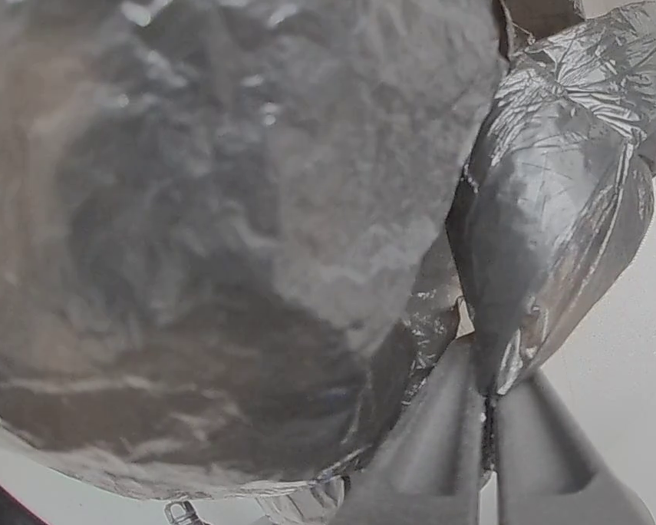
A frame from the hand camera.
Q1. From this vantage point, how far off is the spot at (583, 385)?
A1. Estimated at 65.6 cm.

Q2. At what distance from the camera does the spot at (609, 427) appear?
A2. It's roughly 68.4 cm from the lens.

Q3. Tell me the distance from the viewpoint to the spot at (647, 417).
A3. 72.2 cm.

